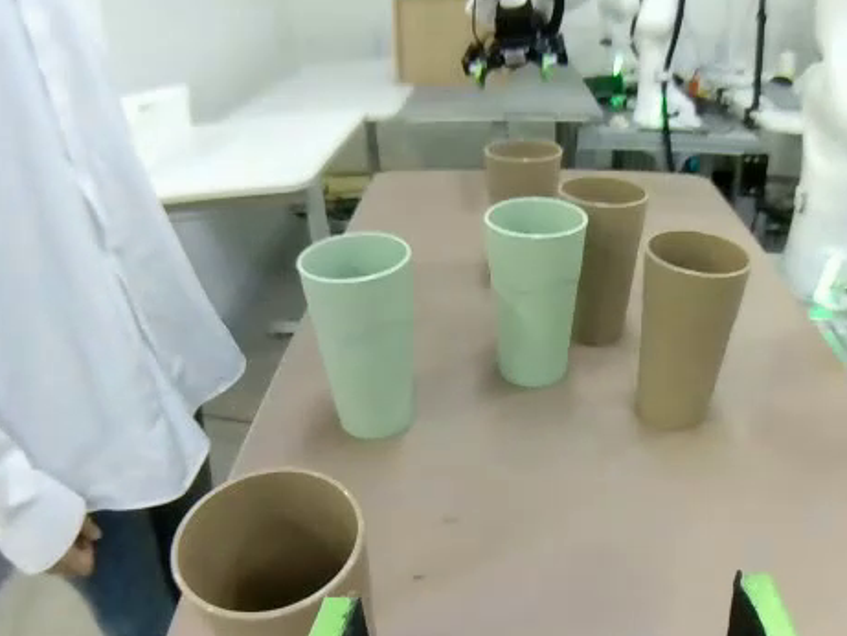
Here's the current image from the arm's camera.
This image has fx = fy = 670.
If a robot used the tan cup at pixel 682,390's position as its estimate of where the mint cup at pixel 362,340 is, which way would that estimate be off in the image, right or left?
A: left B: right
B
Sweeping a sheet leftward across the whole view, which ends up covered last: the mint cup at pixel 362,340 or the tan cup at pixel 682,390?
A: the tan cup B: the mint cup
B
